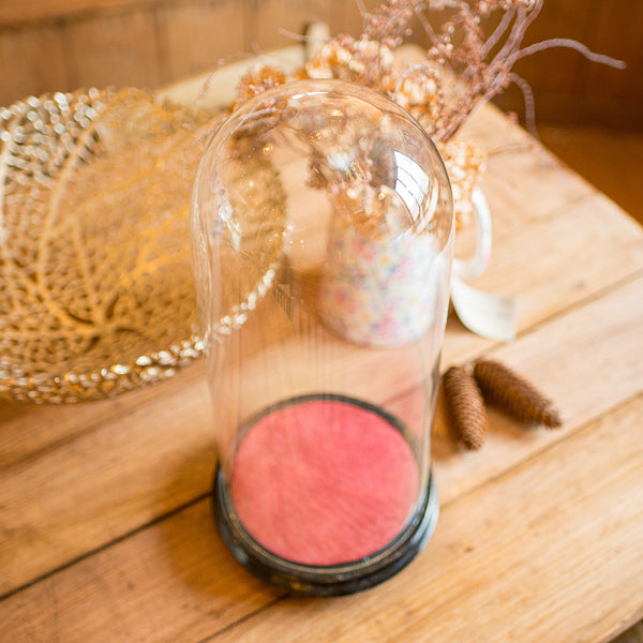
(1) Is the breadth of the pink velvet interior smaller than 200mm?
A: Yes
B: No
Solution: A
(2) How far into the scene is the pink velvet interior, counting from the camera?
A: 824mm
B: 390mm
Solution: A
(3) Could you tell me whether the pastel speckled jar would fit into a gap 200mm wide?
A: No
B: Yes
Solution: B
